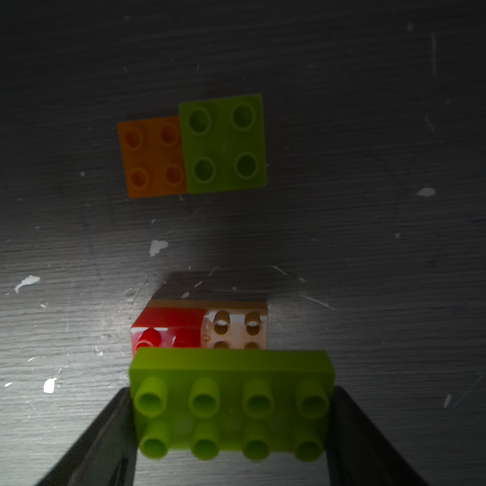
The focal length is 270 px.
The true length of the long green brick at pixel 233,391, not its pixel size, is 2.2 inches.
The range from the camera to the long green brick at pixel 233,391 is 3.2 inches.
